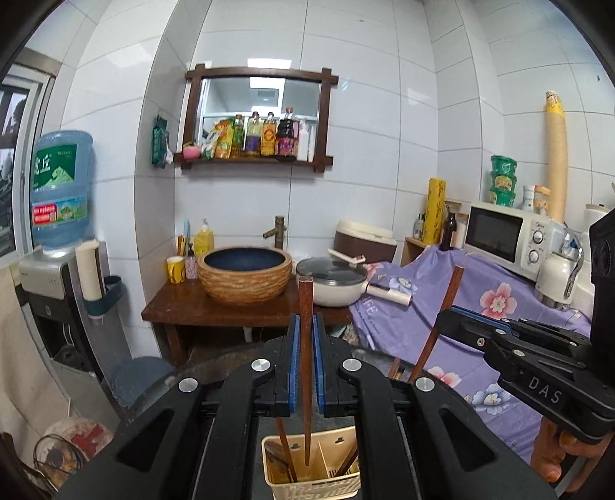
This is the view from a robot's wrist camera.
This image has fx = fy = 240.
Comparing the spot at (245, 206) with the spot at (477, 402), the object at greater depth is the spot at (245, 206).
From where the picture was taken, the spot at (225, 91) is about 36.5 in away.
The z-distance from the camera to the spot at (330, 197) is 46.8 in.
